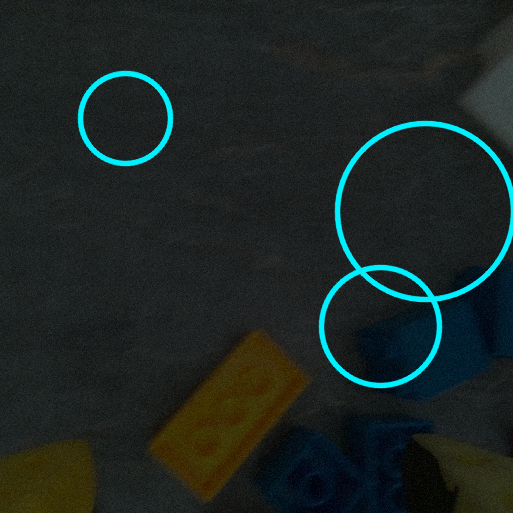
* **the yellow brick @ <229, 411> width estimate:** 33 millimetres
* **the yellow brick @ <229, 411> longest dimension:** 64 millimetres
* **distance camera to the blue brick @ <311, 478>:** 191 millimetres
